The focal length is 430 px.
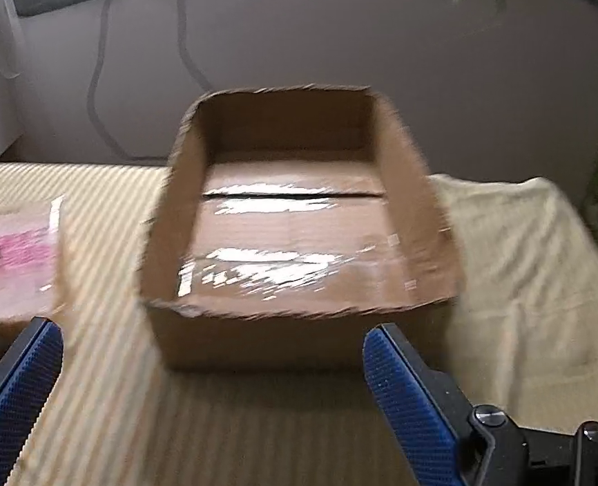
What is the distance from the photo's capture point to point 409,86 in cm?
64.3

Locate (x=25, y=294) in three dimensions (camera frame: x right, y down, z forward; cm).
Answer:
(-16.8, 3.6, 22.5)

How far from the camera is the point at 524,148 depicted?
0.707m

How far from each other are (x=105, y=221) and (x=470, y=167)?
641 millimetres

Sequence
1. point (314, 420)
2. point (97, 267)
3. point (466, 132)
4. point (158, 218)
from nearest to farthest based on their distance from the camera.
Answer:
1. point (314, 420)
2. point (158, 218)
3. point (97, 267)
4. point (466, 132)

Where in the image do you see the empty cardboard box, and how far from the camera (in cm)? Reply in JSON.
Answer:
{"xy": [295, 231], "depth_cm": 33.2}

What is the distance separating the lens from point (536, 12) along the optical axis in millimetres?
541

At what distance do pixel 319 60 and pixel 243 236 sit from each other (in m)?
0.412

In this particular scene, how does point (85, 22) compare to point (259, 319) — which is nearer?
point (259, 319)

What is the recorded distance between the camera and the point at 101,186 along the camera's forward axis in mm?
372

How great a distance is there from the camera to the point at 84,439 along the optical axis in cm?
19.6

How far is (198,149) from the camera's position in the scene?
35.8 cm

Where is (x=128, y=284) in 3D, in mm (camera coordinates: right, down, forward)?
(-121, 31, 289)

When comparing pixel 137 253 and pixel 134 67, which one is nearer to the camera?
pixel 137 253

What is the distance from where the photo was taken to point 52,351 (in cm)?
9.4

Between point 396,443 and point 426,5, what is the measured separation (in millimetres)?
592

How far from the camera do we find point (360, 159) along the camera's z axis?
16.00 inches

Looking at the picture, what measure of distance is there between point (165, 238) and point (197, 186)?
0.327ft
